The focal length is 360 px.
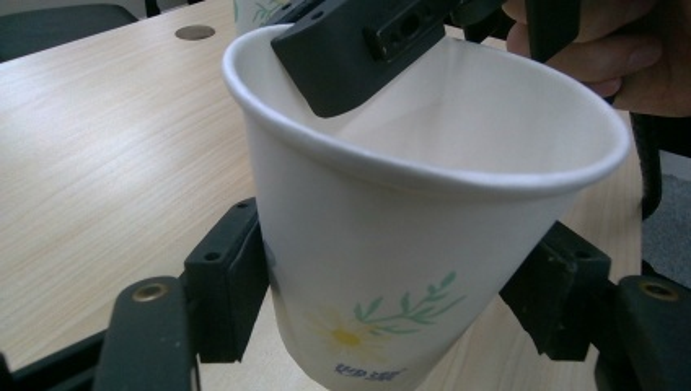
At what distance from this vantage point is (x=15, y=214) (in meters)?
0.235

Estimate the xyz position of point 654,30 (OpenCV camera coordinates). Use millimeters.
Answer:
(122, -65, 139)

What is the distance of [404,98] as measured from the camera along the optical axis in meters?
0.096

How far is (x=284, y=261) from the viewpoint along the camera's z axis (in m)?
0.070

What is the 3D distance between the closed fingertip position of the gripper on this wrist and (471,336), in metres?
0.125

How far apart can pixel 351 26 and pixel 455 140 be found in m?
0.040

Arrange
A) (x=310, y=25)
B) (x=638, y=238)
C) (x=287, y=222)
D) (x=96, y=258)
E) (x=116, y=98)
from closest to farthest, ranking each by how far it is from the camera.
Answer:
1. (x=287, y=222)
2. (x=310, y=25)
3. (x=96, y=258)
4. (x=638, y=238)
5. (x=116, y=98)

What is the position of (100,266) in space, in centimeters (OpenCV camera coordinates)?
(-14.8, 4.3, 21.2)

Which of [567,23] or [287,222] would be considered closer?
[287,222]

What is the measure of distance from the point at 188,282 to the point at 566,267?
0.242 ft

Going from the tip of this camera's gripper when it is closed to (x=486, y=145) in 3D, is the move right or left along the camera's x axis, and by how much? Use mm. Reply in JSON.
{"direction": "right", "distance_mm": 26}

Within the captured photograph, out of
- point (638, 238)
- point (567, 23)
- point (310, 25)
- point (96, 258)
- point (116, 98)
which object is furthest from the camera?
point (116, 98)

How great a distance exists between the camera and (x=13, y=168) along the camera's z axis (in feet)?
0.867

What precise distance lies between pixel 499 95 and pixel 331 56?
43mm

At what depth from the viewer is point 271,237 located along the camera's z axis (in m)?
0.071

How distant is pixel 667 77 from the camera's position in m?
0.145

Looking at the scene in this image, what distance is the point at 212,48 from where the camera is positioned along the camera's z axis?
0.425 metres

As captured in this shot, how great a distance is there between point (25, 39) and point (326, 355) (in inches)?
48.81

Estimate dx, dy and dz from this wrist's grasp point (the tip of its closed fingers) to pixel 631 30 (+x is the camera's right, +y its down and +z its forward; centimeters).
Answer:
(10.4, -7.3, 2.6)

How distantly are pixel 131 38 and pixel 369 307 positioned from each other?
0.506m

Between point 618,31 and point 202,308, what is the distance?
0.177m

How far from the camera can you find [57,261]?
0.697 ft

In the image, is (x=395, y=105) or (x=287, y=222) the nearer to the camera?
(x=287, y=222)

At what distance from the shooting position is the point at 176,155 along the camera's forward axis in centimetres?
28.6

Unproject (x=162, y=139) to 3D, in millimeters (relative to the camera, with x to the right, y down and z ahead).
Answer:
(-156, -48, 299)

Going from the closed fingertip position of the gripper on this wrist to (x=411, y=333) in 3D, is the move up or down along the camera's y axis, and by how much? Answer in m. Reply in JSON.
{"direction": "down", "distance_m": 0.019}

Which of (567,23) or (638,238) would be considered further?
(638,238)
